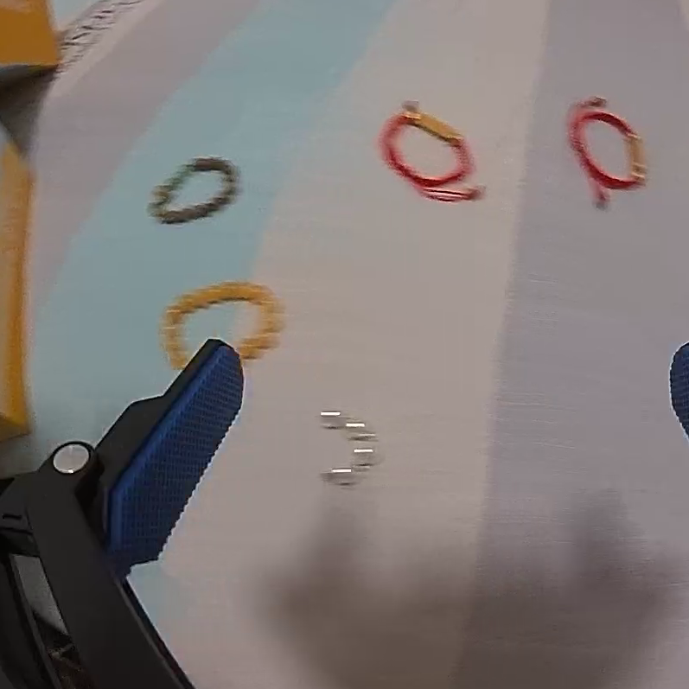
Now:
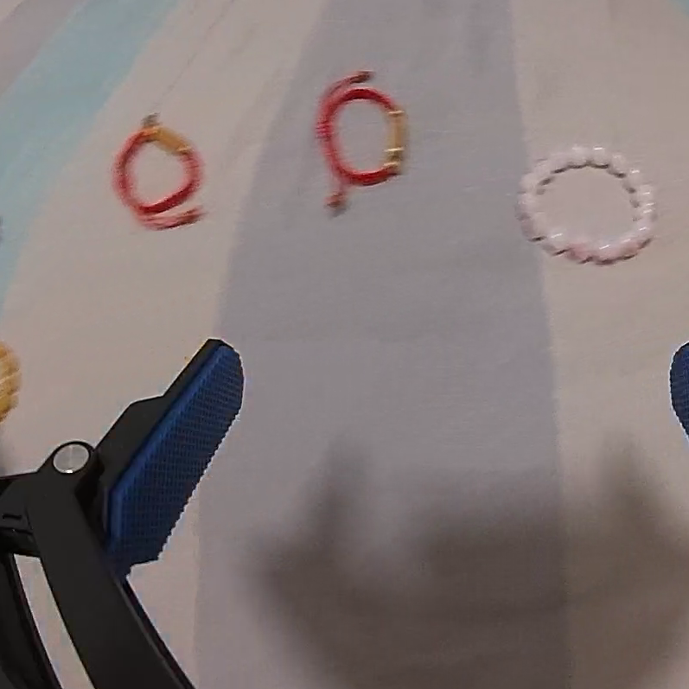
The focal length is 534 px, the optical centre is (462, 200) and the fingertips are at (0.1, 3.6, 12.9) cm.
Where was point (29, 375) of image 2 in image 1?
[296, 318]
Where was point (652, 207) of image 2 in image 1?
out of view
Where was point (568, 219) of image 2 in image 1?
out of view
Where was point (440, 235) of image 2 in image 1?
[678, 233]
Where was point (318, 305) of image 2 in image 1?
[595, 276]
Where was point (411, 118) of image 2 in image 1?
[643, 142]
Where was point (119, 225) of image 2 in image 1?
[395, 193]
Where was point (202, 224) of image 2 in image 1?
[483, 202]
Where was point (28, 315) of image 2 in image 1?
[293, 263]
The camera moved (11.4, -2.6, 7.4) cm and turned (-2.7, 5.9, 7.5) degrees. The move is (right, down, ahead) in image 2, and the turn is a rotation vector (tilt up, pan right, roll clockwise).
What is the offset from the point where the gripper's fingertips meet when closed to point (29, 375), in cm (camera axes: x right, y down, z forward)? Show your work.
Same point in image 1: (296, 318)
Lens distortion: too large to triangulate
Estimated depth ≈ 19.7 cm
Right of the camera ≈ -22.4 cm
Down from the camera ≈ 9.1 cm
Offset = (right, down, depth) − fingertips = (-22.4, 9.1, 19.7) − (0.1, 3.6, 12.9) = (-22.5, 5.5, 6.8) cm
Between the fingers? no
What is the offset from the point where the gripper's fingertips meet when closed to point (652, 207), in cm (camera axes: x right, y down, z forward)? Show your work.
Same point in image 1: out of view, so can't triangulate
Estimated depth ≈ 25.8 cm
Right of the camera ≈ 9.6 cm
Down from the camera ≈ 0.3 cm
Offset = (right, down, depth) − fingertips = (9.6, 0.3, 25.8) − (0.1, 3.6, 12.9) = (9.5, -3.3, 12.9) cm
Between the fingers? no
